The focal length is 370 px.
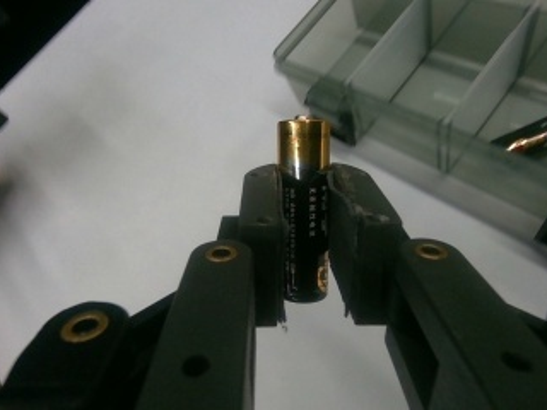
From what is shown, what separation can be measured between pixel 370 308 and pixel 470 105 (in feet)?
0.36

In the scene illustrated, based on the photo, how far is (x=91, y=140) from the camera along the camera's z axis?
295mm

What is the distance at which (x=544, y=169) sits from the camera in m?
0.12

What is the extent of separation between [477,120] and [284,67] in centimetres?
9.6

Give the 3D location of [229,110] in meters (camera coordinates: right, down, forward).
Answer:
(-0.029, -0.064, 0.250)

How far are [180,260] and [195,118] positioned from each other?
0.337 ft

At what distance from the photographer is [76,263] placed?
24.4cm

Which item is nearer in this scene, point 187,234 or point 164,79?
point 187,234

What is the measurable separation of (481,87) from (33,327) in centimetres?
28.1

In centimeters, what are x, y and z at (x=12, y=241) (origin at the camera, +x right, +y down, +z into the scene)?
(-19.6, 2.8, 27.9)

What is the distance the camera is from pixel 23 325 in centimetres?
23.9

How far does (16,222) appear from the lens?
0.29 metres

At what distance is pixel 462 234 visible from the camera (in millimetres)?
163

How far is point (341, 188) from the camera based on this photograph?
0.301 feet

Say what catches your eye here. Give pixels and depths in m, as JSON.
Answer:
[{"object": "black-and-gold cylindrical battery", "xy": [305, 219], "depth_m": 0.098}]

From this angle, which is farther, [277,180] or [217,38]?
[217,38]

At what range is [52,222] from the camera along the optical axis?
271 mm

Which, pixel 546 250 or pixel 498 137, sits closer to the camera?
pixel 546 250
